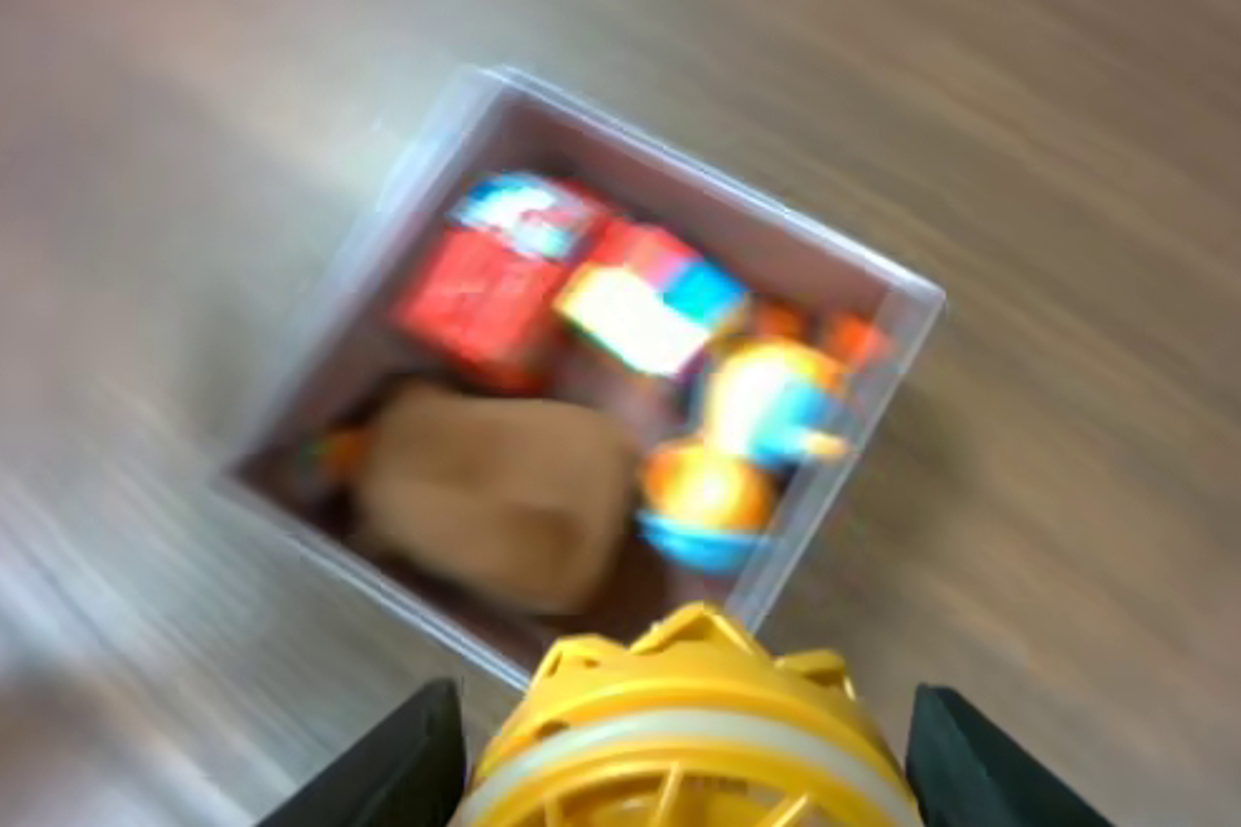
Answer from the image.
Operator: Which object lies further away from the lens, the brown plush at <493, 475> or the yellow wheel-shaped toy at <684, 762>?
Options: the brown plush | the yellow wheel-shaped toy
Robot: the brown plush
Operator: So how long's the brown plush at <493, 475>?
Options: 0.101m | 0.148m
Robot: 0.101m
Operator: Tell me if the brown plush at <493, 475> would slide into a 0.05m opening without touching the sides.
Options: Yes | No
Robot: No
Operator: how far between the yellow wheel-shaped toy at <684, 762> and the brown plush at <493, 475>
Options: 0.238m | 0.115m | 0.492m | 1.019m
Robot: 0.238m
